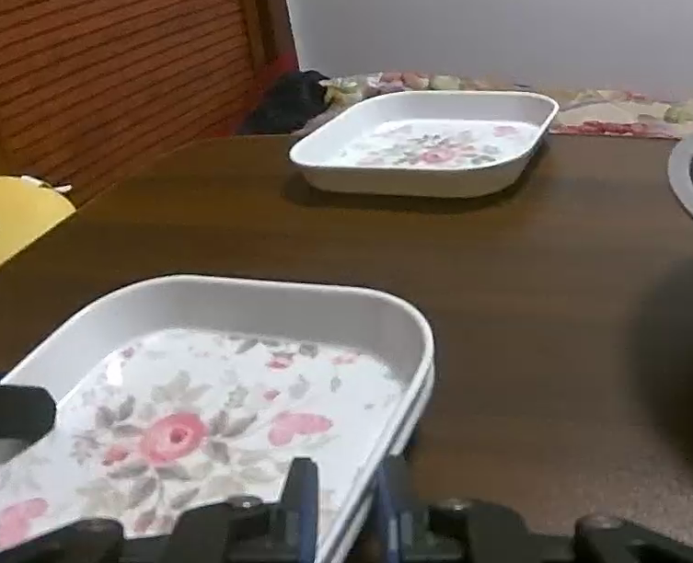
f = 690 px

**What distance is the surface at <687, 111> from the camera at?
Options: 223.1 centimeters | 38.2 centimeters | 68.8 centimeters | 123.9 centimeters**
123.9 centimeters

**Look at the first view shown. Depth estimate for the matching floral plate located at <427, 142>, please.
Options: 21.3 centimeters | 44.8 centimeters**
44.8 centimeters

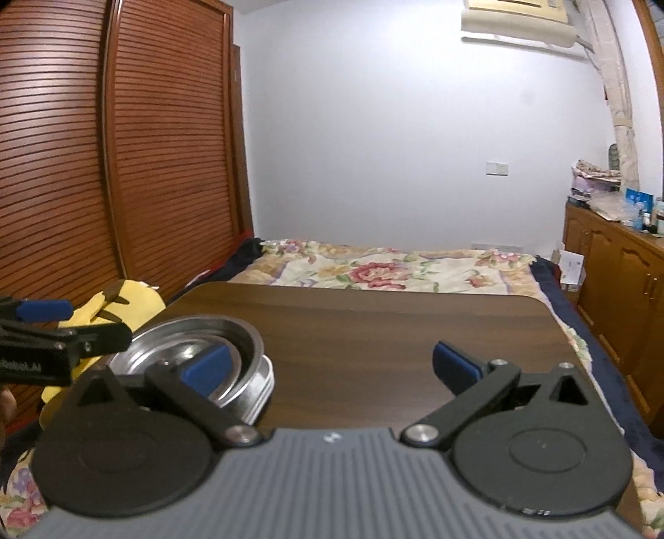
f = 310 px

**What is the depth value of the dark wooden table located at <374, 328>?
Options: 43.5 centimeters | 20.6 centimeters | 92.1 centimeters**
43.5 centimeters

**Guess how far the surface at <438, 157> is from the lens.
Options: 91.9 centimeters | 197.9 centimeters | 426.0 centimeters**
197.9 centimeters

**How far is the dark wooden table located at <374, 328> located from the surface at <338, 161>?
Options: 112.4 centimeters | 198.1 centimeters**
198.1 centimeters

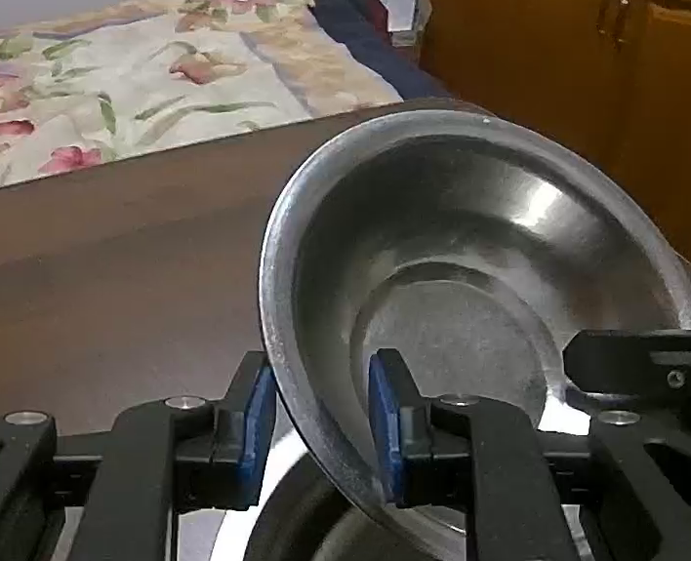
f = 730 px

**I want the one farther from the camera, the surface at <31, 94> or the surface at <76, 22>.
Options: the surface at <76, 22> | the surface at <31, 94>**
the surface at <76, 22>

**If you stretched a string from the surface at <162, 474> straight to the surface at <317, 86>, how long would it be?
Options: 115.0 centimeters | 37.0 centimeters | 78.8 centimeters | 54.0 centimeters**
115.0 centimeters

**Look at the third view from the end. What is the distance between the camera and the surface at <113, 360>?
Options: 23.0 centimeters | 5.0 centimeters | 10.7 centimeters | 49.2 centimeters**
23.0 centimeters

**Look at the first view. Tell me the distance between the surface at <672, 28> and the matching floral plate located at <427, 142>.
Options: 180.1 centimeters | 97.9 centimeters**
180.1 centimeters

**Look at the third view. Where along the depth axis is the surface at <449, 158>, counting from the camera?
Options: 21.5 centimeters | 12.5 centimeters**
21.5 centimeters

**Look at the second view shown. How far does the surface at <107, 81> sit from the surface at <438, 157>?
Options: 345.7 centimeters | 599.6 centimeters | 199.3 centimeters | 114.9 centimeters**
199.3 centimeters

